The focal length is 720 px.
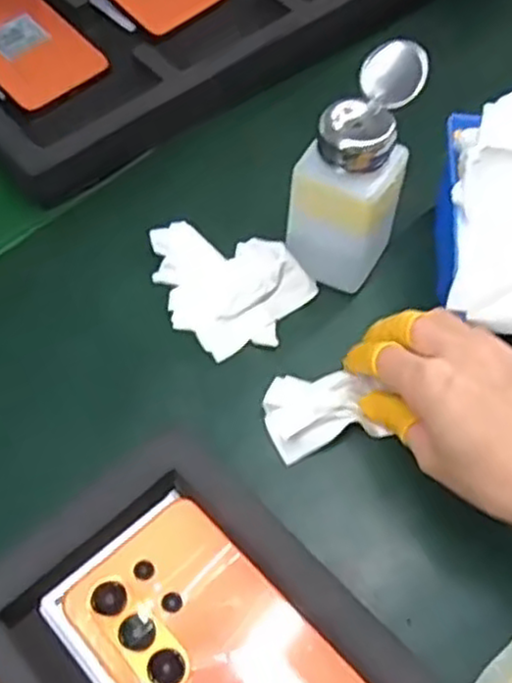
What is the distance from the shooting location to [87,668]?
0.312 metres

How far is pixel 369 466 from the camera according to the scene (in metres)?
0.376

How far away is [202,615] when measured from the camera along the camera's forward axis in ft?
1.045

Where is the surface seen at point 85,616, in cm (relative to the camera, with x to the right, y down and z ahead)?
(-7.6, 12.3, 31.5)

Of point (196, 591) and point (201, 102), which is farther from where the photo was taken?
point (201, 102)

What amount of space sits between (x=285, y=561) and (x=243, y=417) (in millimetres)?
92

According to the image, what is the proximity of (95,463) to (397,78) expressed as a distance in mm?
250

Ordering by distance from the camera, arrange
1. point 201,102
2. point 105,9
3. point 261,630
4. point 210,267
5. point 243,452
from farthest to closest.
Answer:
point 105,9 → point 201,102 → point 210,267 → point 243,452 → point 261,630

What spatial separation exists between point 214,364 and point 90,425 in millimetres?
77

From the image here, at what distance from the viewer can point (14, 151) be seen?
1.566 feet

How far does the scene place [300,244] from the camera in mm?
428

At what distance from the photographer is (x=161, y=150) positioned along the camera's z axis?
0.503 metres

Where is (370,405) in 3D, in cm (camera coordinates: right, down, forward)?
(6.1, 3.4, 38.6)

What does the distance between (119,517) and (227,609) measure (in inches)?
2.59

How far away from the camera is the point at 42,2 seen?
0.567 m

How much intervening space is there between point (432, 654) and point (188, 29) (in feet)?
1.479

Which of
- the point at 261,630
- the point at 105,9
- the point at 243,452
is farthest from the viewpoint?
the point at 105,9

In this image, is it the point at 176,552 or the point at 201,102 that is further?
the point at 201,102

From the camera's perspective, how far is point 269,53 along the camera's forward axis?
0.515 meters

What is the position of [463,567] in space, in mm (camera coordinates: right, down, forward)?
(100, 110, 345)

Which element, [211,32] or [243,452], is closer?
[243,452]

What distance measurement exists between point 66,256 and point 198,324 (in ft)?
0.330

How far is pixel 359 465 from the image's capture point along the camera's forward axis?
0.377 m
